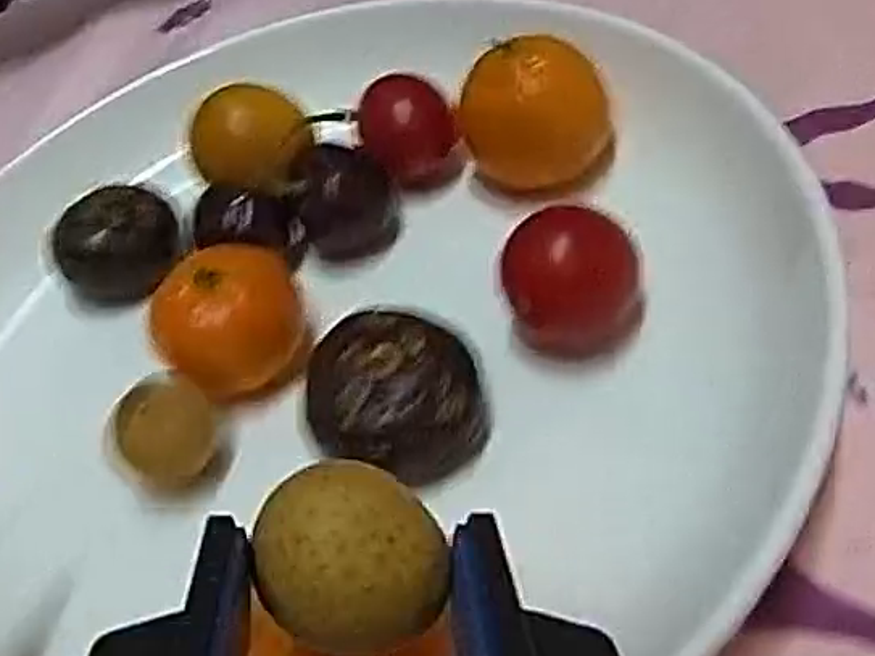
**Question:** What would you say the width of the round yellow fruit at x=348, y=550 is?
(A) 4 mm
(B) 26 mm
(C) 14 mm
(D) 7 mm
**Answer:** (B)

**Question:** Which is nearer in depth, the white oval plate or the round yellow fruit at x=348, y=550?
(A) the round yellow fruit
(B) the white oval plate
**Answer:** (A)

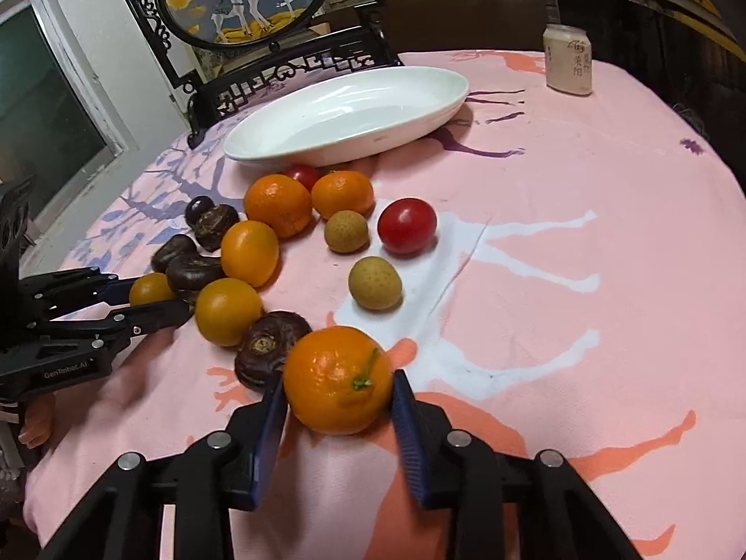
**Question:** What would you say the width of the orange at x=337, y=375 is?
(A) 39 mm
(B) 114 mm
(C) 80 mm
(D) 56 mm
**Answer:** (A)

**Question:** Which is nearer in depth, the red cherry tomato at x=406, y=226 or the orange at x=337, y=375?
(A) the red cherry tomato
(B) the orange
**Answer:** (B)

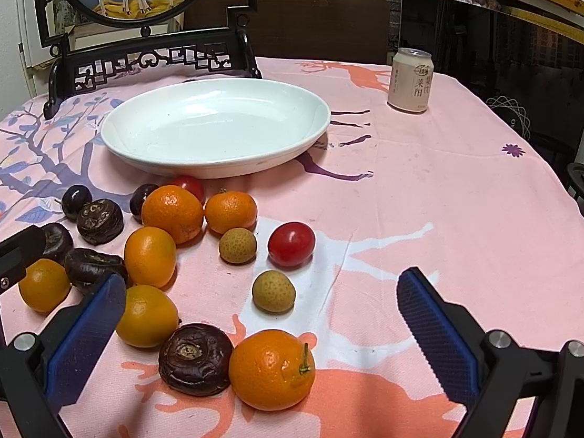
**Question:** What would you say the width of the red fruit at x=293, y=240 is?
(A) 31 mm
(B) 77 mm
(C) 49 mm
**Answer:** (A)

**Question:** Which is nearer in depth, the red fruit at x=293, y=240 or the drink can?
(A) the red fruit
(B) the drink can
**Answer:** (A)

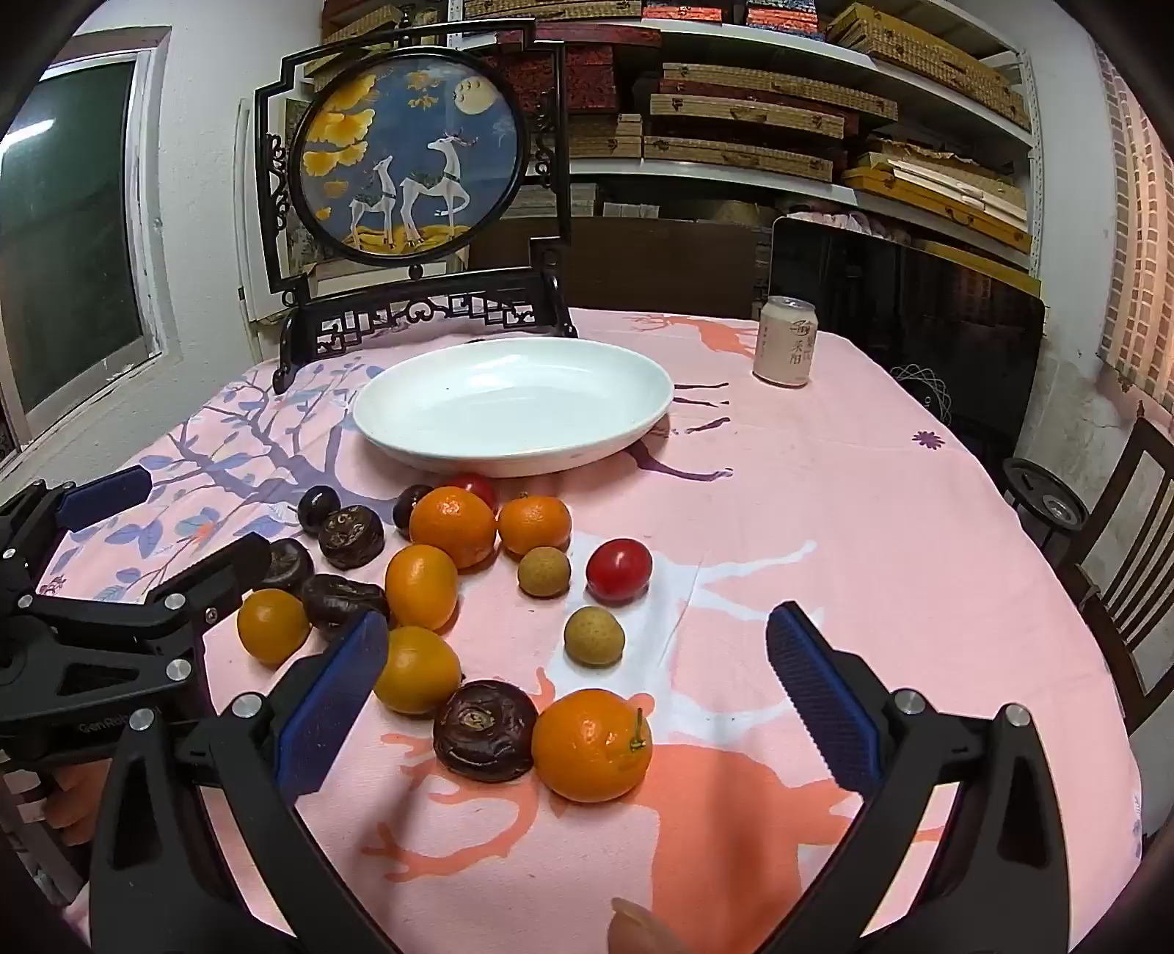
**Question:** Which is nearer in depth, the white plate or the red fruit at x=621, y=564?
(A) the red fruit
(B) the white plate
**Answer:** (A)

